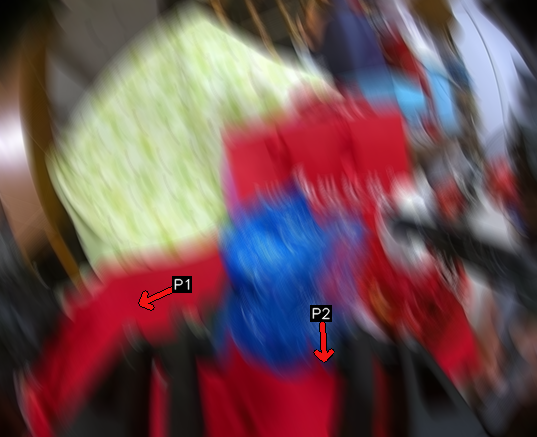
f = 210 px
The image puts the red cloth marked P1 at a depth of 54.7 centimeters.
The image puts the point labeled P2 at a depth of 6.8 centimeters.
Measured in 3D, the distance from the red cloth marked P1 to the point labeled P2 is 67.2 centimeters.
